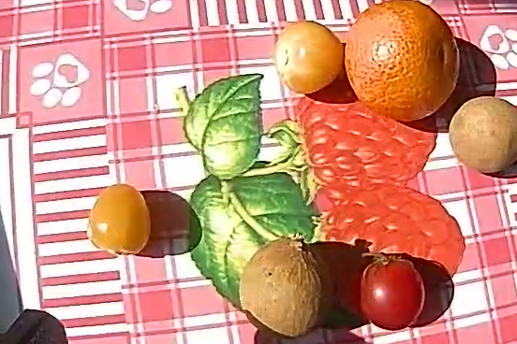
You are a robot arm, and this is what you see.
Input: Which direction, right or left, in the image should the brown round fruit at x=280, y=289 be carried to place it onto the orange at x=400, y=49?
A. left B. right
Output: B. right
Input: If the orange at x=400, y=49 and the brown round fruit at x=280, y=289 are sorted by x with reverse=False, which ends up last, the brown round fruit at x=280, y=289 or the orange at x=400, y=49?
A. the brown round fruit B. the orange
Output: B. the orange
Input: Should a claim that the orange at x=400, y=49 takes up more space than the small yellow tomato at x=119, y=226 be corrected?
A. yes B. no
Output: B. no
Input: If a slot were just wide enough for the small yellow tomato at x=119, y=226 to pass through, could the orange at x=400, y=49 pass through it too?
A. no B. yes
Output: A. no
